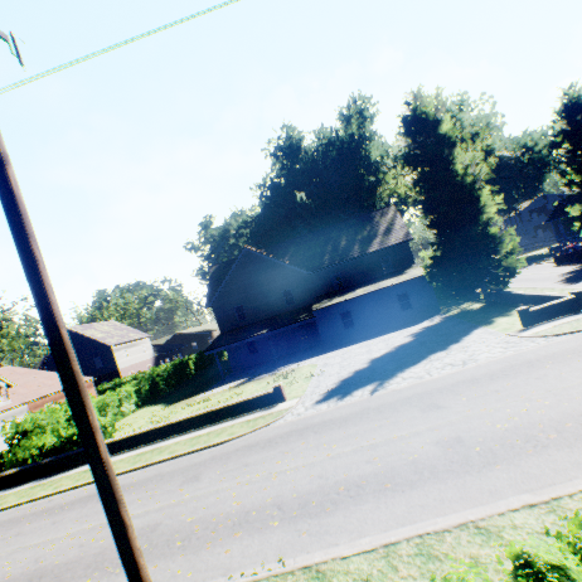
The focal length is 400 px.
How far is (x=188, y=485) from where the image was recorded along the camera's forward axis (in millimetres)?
12865

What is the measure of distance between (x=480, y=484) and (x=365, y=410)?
22.3ft

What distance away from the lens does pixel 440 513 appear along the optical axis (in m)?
6.90

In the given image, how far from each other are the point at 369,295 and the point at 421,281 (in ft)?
14.5

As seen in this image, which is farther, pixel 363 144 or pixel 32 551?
pixel 363 144

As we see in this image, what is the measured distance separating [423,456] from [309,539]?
329 cm

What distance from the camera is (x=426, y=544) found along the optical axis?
239 inches

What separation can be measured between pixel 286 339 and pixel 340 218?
1660 centimetres

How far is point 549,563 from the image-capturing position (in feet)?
9.89

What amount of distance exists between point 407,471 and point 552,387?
16.4ft

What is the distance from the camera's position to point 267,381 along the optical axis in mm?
27693

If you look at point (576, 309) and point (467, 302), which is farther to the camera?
point (467, 302)

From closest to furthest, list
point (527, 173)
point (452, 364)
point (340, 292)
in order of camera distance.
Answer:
point (452, 364), point (340, 292), point (527, 173)

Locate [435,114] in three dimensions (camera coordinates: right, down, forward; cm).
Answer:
(1003, -1214, 2709)

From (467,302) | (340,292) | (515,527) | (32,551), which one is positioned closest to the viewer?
(515,527)

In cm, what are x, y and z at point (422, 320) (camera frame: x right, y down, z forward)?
(1068, 238, 3133)

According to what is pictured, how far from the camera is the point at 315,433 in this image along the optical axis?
13388 millimetres

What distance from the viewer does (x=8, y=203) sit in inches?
188

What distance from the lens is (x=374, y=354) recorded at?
2394 centimetres

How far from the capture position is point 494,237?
2522 centimetres

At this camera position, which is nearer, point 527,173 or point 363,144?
point 363,144

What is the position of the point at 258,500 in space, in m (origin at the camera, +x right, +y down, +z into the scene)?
(-0.74, 5.21, 10.01)

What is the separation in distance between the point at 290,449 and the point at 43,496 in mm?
11673
